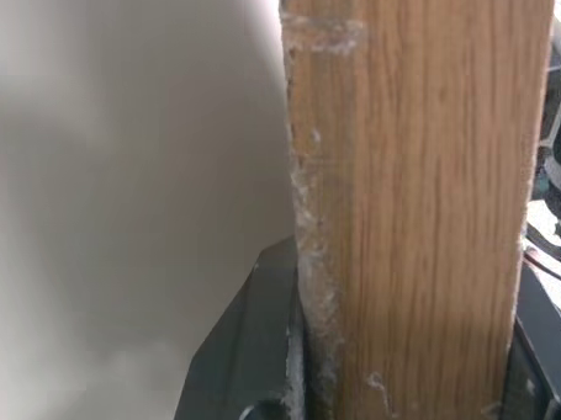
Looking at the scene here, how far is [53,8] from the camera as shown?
0.092 m

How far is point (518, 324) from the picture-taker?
0.061m

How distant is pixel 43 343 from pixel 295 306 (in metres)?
0.048

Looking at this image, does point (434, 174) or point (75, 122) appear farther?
point (75, 122)

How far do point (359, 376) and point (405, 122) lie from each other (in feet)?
0.108

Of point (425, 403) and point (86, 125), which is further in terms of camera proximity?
point (86, 125)

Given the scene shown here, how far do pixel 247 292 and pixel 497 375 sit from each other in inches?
1.40

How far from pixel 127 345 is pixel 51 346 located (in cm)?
1.5

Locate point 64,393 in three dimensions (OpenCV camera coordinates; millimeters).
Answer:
(-38, 33, 88)

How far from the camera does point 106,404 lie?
94 millimetres

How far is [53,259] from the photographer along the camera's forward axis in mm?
89

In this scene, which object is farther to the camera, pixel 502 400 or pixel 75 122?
pixel 75 122

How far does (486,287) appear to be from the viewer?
57 mm

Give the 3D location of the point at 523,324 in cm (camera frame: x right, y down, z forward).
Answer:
(3.2, 1.5, 6.1)

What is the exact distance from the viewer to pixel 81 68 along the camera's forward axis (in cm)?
9.6

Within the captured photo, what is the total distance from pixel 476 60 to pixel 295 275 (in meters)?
0.039

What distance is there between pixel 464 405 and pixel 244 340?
3.0 centimetres

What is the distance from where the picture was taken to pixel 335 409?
65 mm

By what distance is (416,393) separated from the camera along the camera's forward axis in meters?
0.062

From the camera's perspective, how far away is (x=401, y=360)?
0.199 ft

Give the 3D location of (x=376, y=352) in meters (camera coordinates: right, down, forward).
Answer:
(0.012, 0.018, 0.061)
